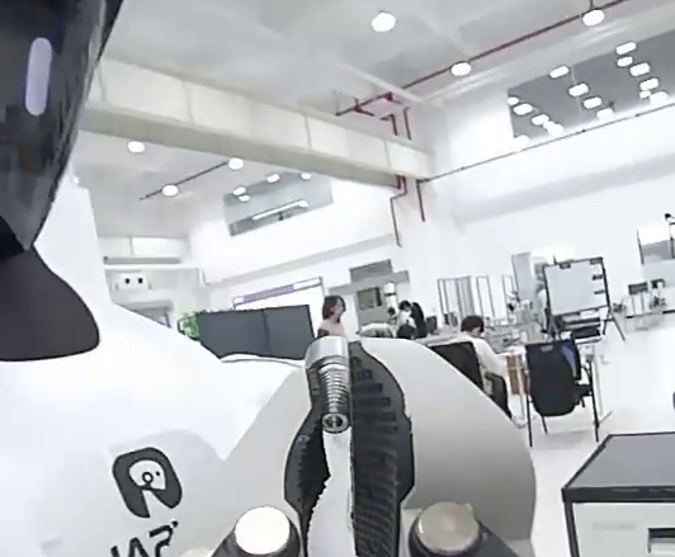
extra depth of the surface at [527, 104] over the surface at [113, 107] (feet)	4
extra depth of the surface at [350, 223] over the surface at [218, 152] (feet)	3
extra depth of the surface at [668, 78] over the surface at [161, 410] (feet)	17
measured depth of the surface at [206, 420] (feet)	1
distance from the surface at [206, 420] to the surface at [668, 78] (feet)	21
